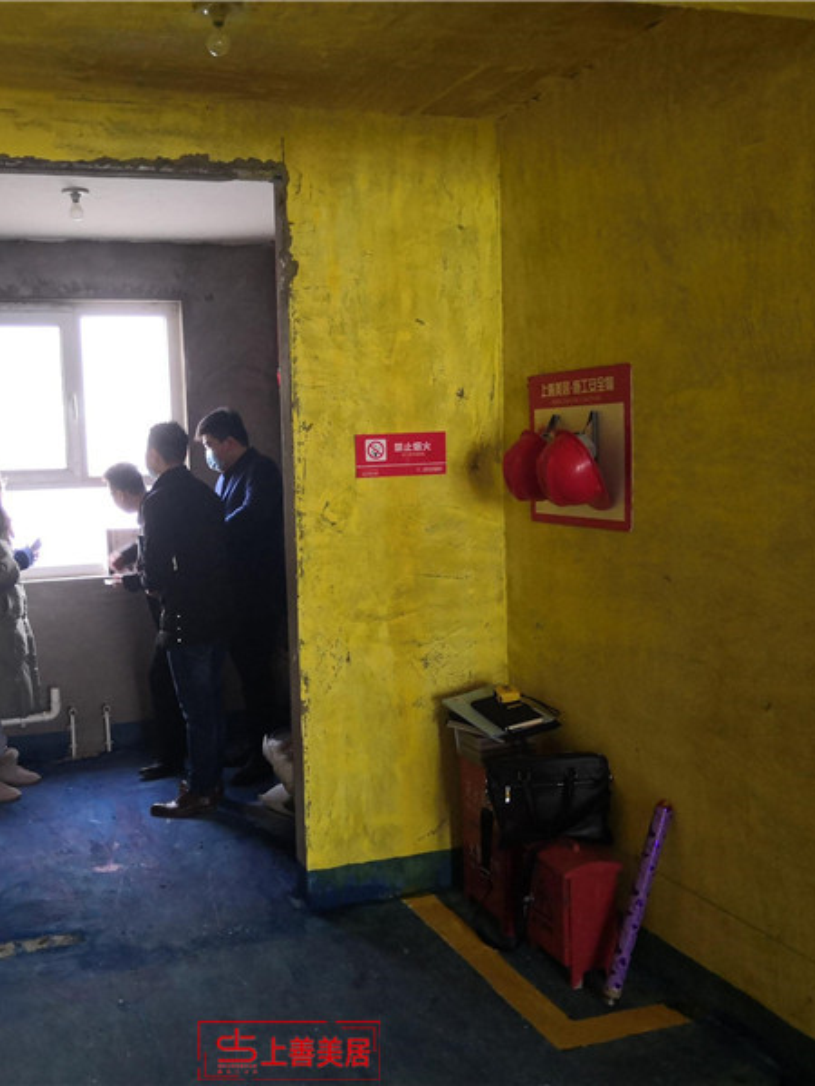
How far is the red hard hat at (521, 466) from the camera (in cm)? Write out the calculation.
Endpoints: (525, 430), (522, 501)
Physical size ≈ 23.5 cm
Size in pixels = sqrt((525 - 522)^2 + (501 - 430)^2) = 71 px
Focal length ≈ 1130 px
Distance = focal length * physical size / size in pixels = 1130 * 23.5 / 71 = 374.0 cm
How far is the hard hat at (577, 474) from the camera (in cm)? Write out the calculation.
Endpoints: (569, 431), (569, 506)
Physical size ≈ 23.4 cm
Size in pixels = 506 - 431 = 75 px
Distance = focal length * physical size / size in pixels = 1130 * 23.4 / 75 = 352.6 cm
